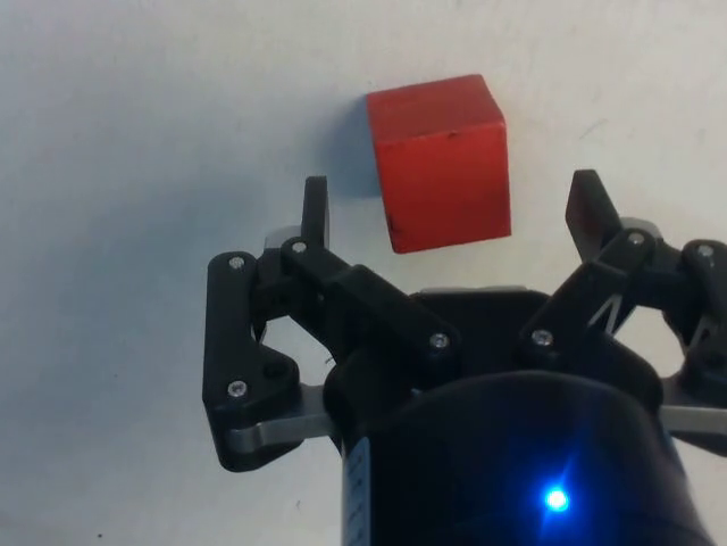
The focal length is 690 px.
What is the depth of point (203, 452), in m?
0.417
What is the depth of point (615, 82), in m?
0.298
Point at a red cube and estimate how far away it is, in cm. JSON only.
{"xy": [437, 131], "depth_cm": 25.4}
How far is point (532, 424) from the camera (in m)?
0.113
